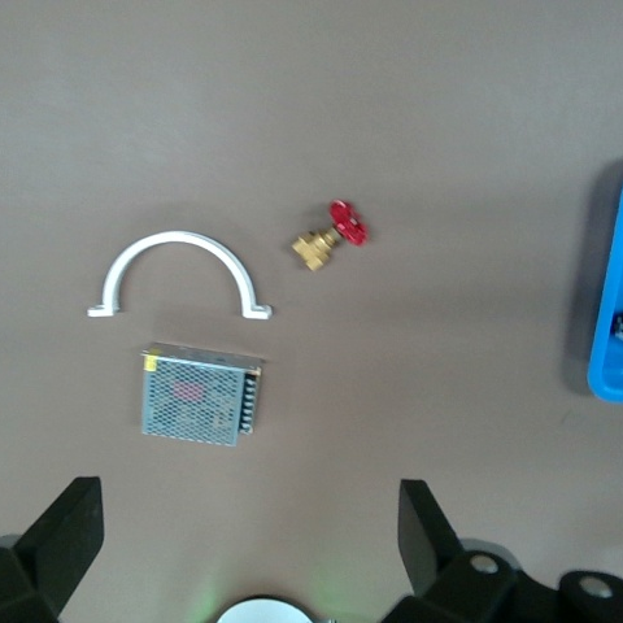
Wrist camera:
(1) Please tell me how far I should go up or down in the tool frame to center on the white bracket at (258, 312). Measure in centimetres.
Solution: 3.4 cm up
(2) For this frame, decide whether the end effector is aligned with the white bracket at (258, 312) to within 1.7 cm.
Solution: no
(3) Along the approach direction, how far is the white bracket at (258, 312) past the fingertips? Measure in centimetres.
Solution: 38.5 cm
